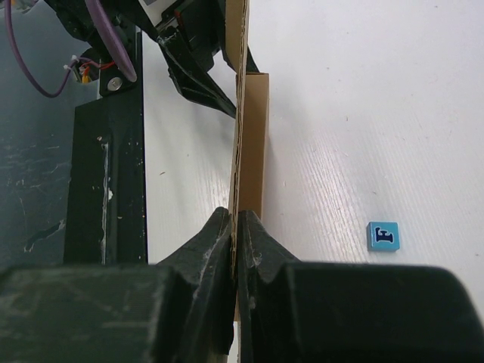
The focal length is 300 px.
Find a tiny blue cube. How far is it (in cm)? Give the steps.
Location: (383, 240)
Edge pixels: (383, 222), (383, 251)
Span in pixels = 251 - 222 = 29 px
Physical span ~ 3.1 cm
Distance = focal length * physical span / span in pixels = 300 * 3.1 / 29 = 32.1 cm
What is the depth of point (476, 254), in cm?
30.6
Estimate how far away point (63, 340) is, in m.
0.029
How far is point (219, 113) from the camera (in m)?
0.452
